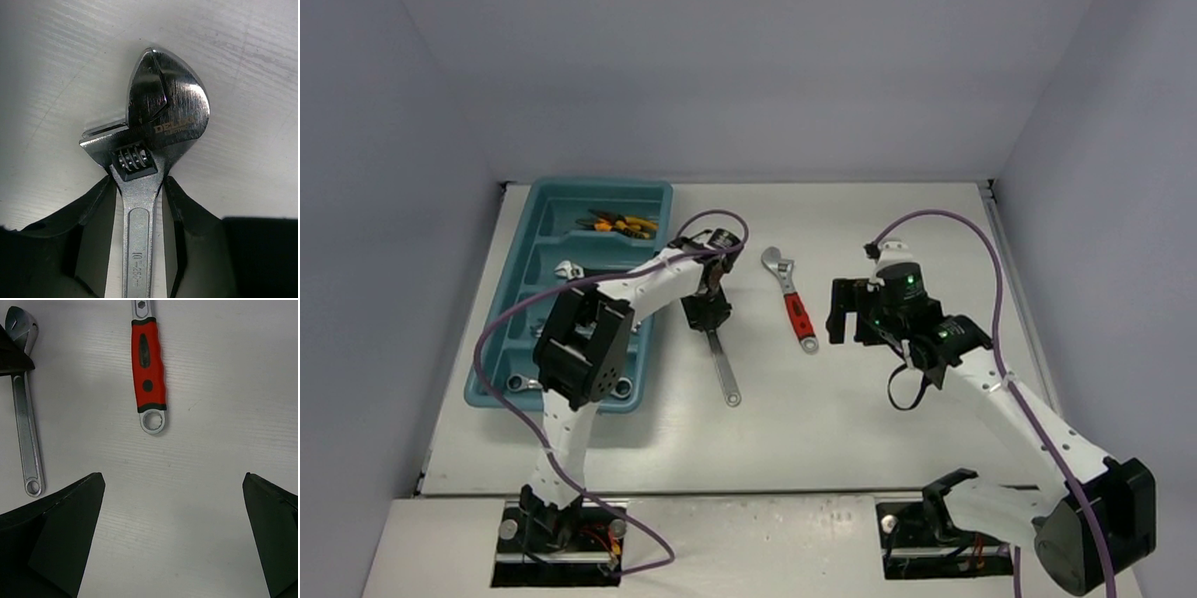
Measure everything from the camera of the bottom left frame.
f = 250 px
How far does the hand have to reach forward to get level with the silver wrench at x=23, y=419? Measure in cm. Approximately 14.9 cm.
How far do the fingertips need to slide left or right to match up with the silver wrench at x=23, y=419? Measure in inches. It comes to 7.5 in left.
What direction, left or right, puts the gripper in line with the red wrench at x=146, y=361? I'm going with left.
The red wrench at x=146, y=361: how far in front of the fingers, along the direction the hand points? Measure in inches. Around 6.8 in to go.
